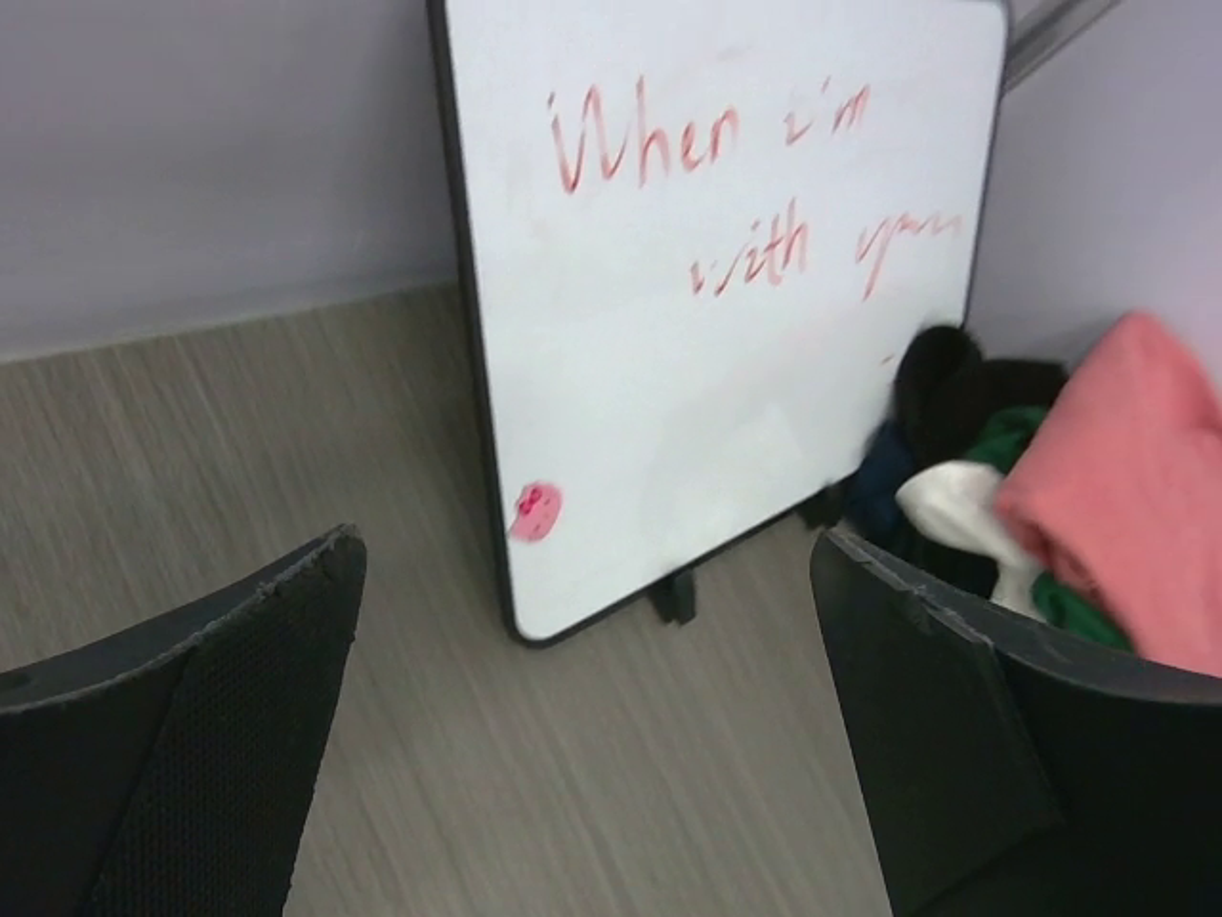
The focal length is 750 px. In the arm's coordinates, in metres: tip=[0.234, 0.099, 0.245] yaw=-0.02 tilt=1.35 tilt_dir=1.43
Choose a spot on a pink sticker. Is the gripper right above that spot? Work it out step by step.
Pink sticker: pixel (541, 501)
Going straight down, the gripper lands at: (345, 699)
Error right in the image: about 0.058 m
Error up in the image: about 0.081 m
Image right, in the arm's axes = (cos(yaw), sin(yaw)) = (cos(-0.02), sin(-0.02)) = (1.000, -0.020)
Image up, in the arm's axes = (-sin(yaw), cos(yaw)) = (0.020, 1.000)
Move = error right * image right + error up * image up = 0.058 * (1.000, -0.020) + 0.081 * (0.020, 1.000) = (0.060, 0.080) m
Goal = tip + move = (0.234, 0.099) + (0.060, 0.080) = (0.294, 0.179) m
Distance to move = sqrt(0.060^2 + 0.080^2) = 0.100 m
Lined up (within 0.02 m)? 0.100 >= 0.02, so no
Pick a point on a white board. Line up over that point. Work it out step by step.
White board: pixel (697, 295)
Going straight down, the gripper lands at: (345, 699)
Error right in the image: about 0.113 m
Error up in the image: about 0.181 m
Image right, in the arm's axes = (cos(yaw), sin(yaw)) = (cos(-0.02), sin(-0.02)) = (1.000, -0.020)
Image up, in the arm's axes = (-sin(yaw), cos(yaw)) = (0.020, 1.000)
Move = error right * image right + error up * image up = 0.113 * (1.000, -0.020) + 0.181 * (0.020, 1.000) = (0.117, 0.179) m
Goal = tip + move = (0.234, 0.099) + (0.117, 0.179) = (0.351, 0.278) m
Distance to move = sqrt(0.117^2 + 0.179^2) = 0.214 m
Lined up to begin with (within 0.02 m)? 0.214 >= 0.02, so no
